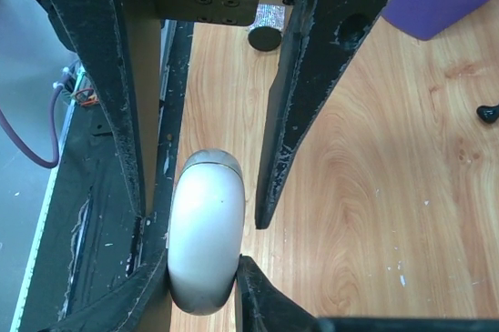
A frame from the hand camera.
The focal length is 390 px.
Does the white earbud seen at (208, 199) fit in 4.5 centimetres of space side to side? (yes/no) yes
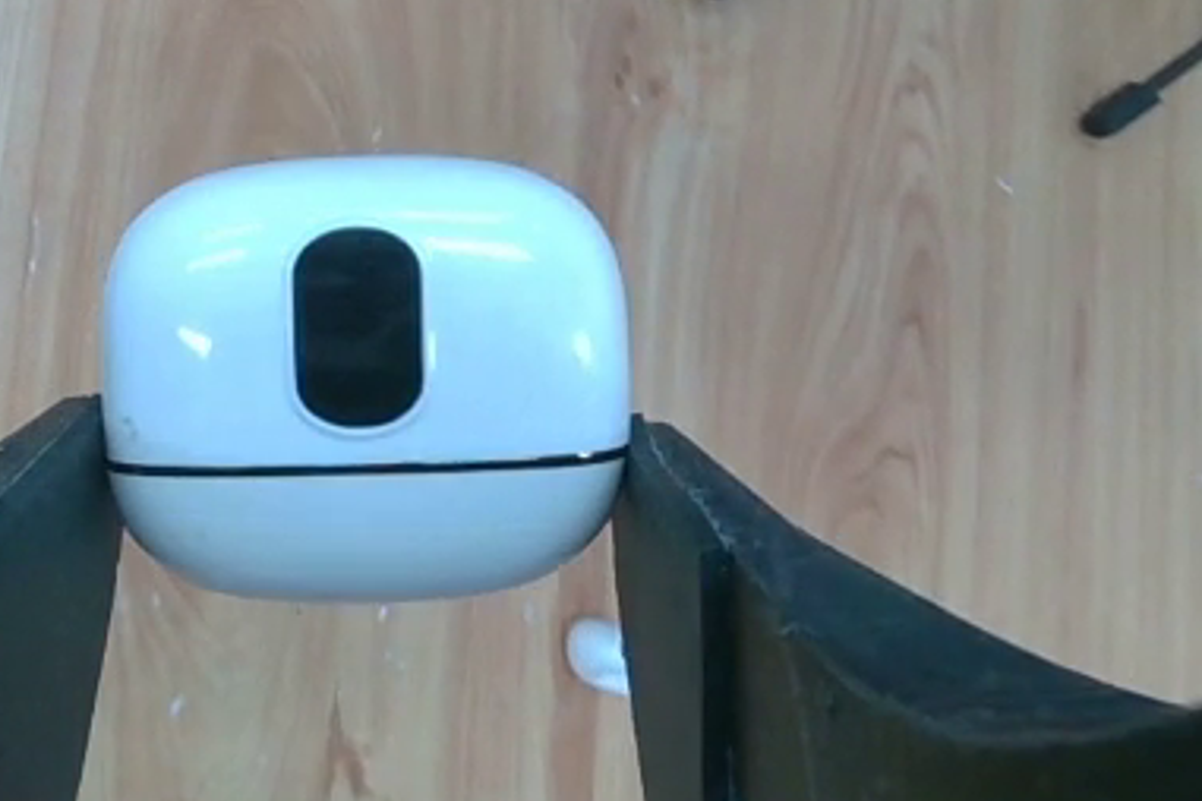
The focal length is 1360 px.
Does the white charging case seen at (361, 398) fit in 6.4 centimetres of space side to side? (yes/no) yes
